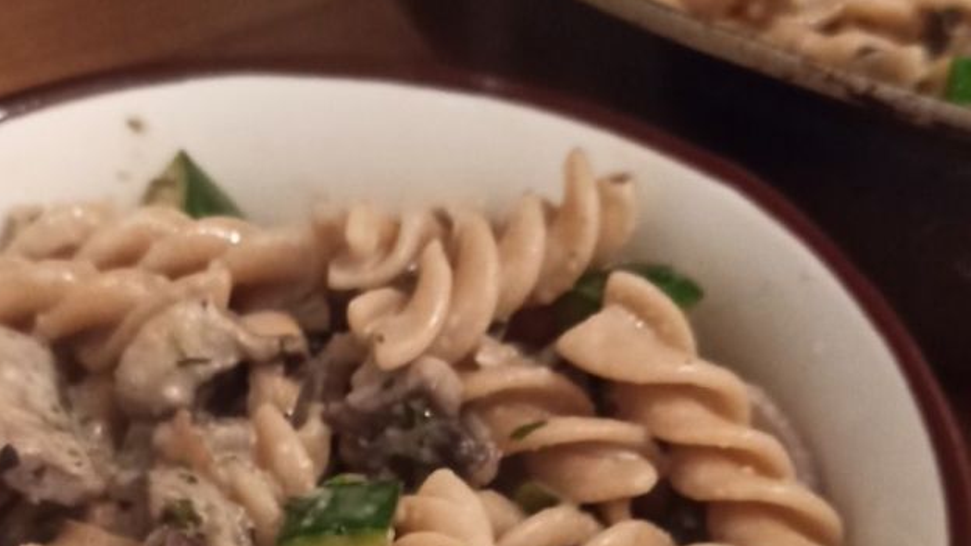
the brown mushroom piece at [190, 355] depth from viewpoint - 291 mm
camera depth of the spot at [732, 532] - 290 mm
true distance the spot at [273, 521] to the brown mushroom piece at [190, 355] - 23 mm
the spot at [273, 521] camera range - 281 mm
